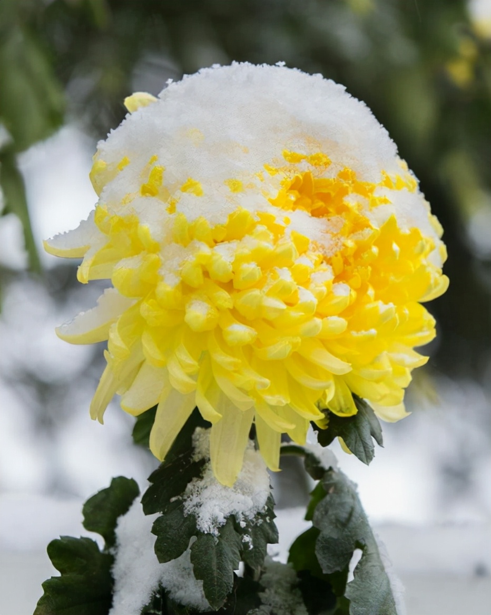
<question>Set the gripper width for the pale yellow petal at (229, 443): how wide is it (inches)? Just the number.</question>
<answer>0.4</answer>
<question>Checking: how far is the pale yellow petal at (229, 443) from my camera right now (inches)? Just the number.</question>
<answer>11.5</answer>
